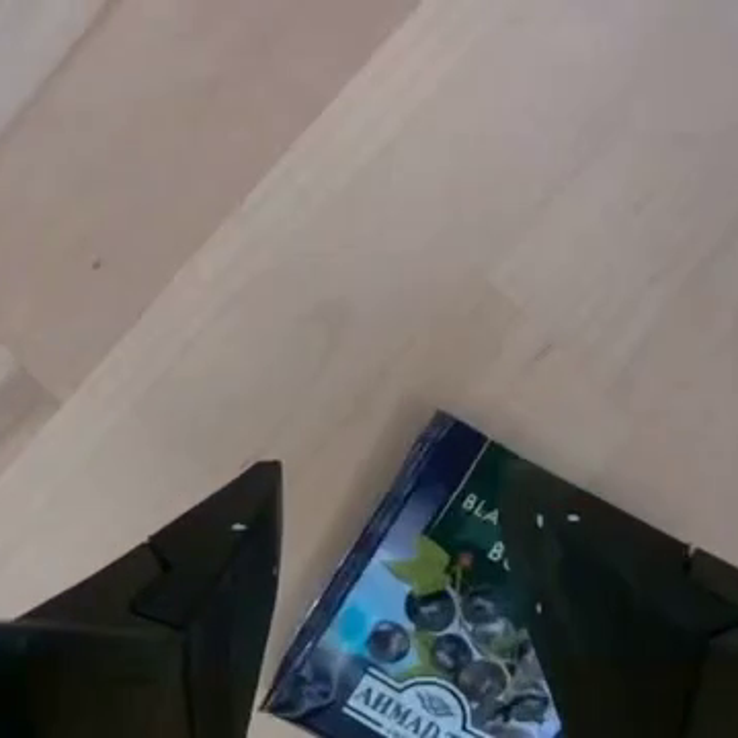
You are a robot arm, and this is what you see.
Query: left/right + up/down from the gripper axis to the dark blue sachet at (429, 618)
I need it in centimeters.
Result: Move 1.4 cm right and 3.8 cm down.
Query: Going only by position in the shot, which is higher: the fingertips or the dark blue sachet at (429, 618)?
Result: In the shot, the fingertips appear higher than the dark blue sachet at (429, 618).
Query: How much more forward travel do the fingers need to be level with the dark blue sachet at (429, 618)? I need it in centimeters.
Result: Roughly 1.5 cm ahead of the tips.
